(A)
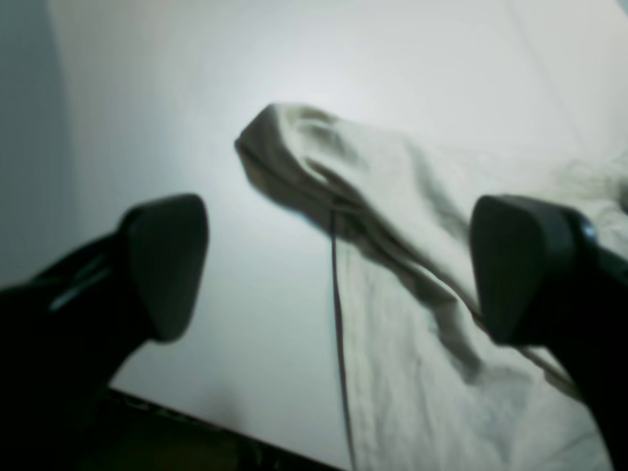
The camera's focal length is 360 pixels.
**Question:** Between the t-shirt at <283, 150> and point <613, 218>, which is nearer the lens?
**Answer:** t-shirt at <283, 150>

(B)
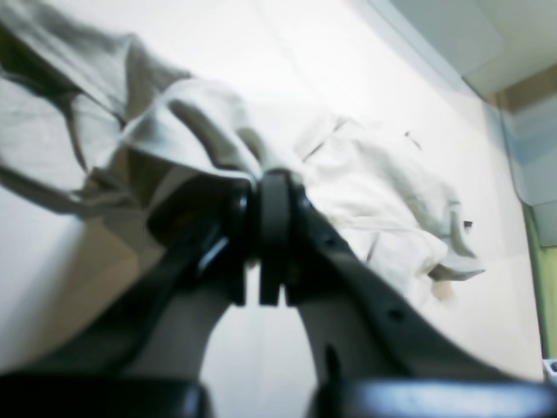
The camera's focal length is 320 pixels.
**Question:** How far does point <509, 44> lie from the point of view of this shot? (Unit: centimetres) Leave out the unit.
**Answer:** 69.6

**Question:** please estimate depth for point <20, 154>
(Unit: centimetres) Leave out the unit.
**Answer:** 20.7

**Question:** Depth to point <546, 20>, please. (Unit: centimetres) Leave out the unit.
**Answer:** 63.8

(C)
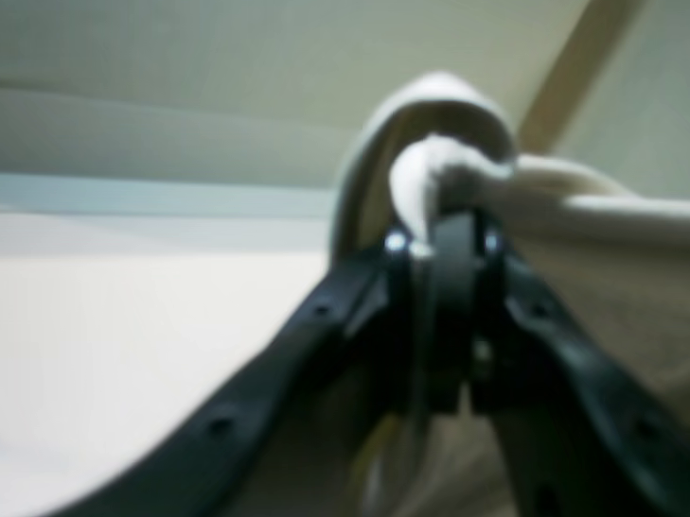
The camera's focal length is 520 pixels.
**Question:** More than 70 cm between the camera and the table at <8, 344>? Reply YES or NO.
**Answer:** NO

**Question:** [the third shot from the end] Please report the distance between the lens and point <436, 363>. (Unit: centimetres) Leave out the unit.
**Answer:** 25.9

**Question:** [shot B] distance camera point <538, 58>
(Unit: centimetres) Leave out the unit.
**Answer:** 71.2

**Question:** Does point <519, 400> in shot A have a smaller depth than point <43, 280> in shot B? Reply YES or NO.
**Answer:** NO

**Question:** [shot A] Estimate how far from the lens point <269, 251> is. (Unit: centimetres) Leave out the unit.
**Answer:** 23.6

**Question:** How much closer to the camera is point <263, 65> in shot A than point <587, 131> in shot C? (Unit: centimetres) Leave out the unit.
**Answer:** 54.8

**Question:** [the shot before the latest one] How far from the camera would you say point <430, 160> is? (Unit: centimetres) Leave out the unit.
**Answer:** 57.5

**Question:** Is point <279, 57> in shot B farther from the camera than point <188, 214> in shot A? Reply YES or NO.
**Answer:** YES

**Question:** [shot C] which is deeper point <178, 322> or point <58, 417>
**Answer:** point <178, 322>

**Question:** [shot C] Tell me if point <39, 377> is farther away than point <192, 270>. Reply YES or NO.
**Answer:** NO

